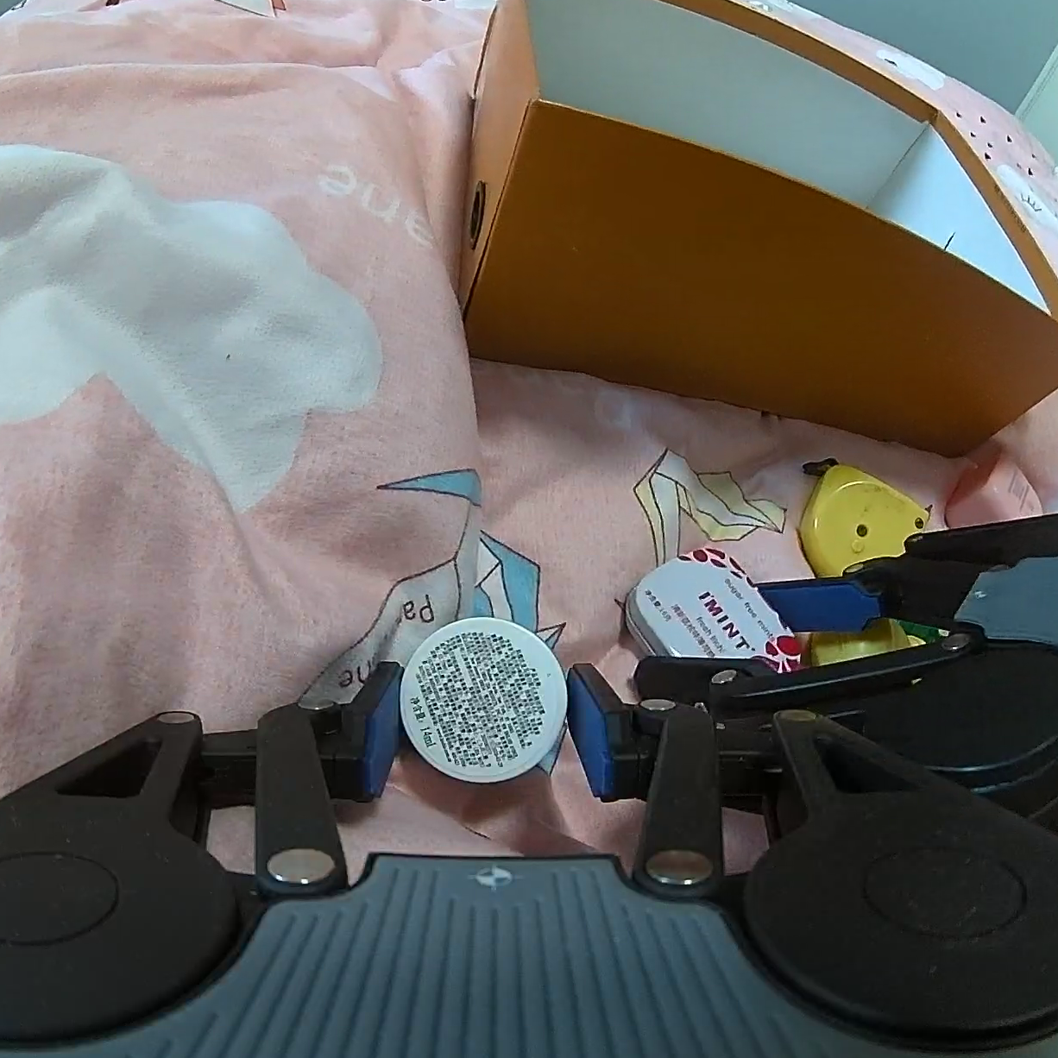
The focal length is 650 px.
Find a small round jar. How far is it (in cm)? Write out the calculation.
Position in the image: (483, 702)
Edges: (481, 782), (487, 617)
Apparent size = sqrt((487 - 481)^2 + (782 - 617)^2) = 165 px
Actual size ≈ 3.7 cm
Distance from the camera = focal length * actual size / apparent size = 650 * 3.7 / 165 = 14.6 cm
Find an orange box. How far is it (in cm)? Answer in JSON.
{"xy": [706, 295], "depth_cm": 21.1}
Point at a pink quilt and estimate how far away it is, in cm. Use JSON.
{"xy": [102, 502], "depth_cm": 10.6}
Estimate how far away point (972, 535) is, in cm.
16.7
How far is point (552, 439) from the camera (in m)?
0.234
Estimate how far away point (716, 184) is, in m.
0.167
